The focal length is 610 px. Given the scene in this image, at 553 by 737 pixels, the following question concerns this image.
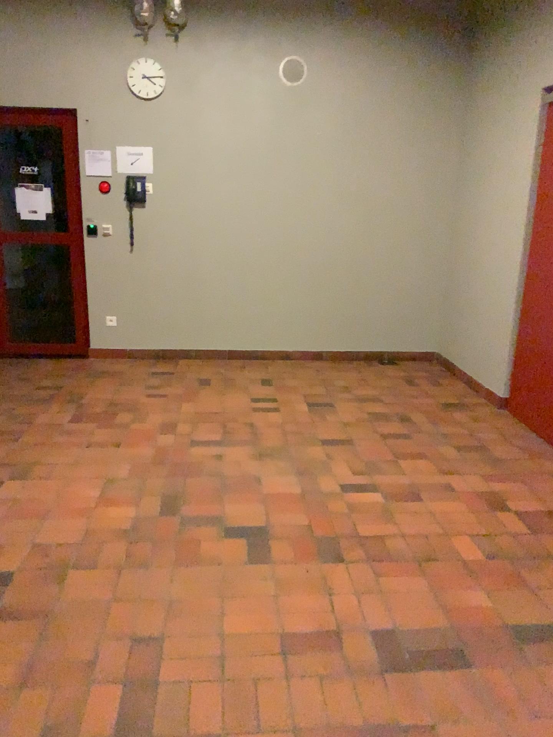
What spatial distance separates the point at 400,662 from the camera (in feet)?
6.59

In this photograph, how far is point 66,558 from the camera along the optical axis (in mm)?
2516

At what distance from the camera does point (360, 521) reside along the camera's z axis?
2881mm

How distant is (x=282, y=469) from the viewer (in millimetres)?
3404

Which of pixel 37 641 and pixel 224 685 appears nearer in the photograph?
pixel 224 685

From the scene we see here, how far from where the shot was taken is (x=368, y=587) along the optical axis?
2.39 meters

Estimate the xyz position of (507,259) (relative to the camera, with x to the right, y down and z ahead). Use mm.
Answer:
(1654, -724, 4375)

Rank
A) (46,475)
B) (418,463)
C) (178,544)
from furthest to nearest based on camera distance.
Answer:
(418,463)
(46,475)
(178,544)

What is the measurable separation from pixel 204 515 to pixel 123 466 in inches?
27.5

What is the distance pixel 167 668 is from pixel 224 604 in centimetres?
36

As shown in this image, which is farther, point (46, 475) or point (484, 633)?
point (46, 475)

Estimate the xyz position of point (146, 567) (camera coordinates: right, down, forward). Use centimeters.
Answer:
(-52, 84, 248)

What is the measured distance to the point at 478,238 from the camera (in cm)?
496

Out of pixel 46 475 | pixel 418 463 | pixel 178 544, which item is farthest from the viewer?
pixel 418 463

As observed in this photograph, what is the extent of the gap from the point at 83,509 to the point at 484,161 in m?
3.98

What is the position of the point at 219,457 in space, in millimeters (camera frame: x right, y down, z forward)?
(-325, 561, 3531)

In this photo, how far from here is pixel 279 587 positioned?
93.8 inches

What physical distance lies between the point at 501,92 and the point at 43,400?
4044mm

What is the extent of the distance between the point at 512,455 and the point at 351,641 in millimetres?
2017

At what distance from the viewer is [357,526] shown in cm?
283

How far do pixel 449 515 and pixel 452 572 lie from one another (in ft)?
1.59

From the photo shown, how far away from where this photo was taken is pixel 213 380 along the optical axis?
4949 millimetres

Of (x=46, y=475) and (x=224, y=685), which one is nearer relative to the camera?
(x=224, y=685)
